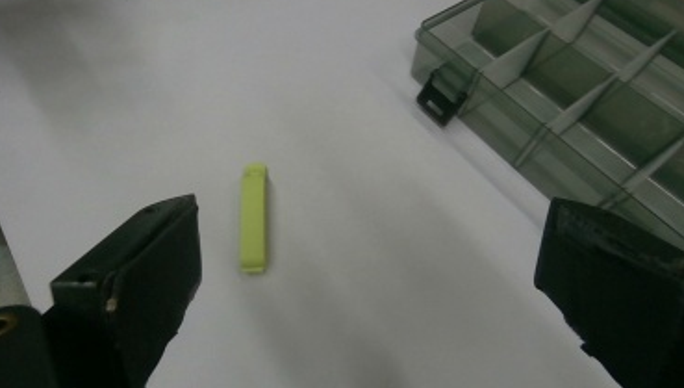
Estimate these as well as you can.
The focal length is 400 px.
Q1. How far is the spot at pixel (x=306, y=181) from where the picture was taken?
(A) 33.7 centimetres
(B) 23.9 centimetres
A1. (B)

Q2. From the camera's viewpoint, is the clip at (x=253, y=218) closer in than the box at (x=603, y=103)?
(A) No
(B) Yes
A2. (B)

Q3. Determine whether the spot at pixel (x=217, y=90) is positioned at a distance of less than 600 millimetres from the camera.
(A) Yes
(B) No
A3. (A)

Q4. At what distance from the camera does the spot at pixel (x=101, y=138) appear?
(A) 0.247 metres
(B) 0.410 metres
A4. (A)

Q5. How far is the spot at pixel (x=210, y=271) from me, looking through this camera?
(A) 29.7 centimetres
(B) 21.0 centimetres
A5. (B)

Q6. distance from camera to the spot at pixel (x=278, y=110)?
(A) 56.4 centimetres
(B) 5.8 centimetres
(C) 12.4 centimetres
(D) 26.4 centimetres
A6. (D)

